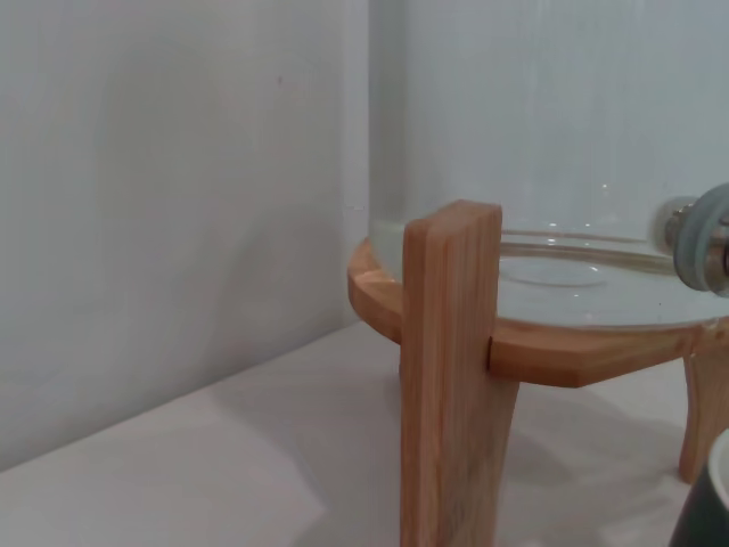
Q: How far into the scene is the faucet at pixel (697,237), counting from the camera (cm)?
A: about 19.9 cm
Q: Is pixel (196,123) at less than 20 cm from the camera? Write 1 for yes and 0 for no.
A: 0
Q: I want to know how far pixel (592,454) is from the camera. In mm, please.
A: about 330 mm
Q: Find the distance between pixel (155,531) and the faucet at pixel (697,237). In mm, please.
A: about 224 mm
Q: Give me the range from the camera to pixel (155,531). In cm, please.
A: about 27.9 cm
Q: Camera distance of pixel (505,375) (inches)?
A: about 8.2 in
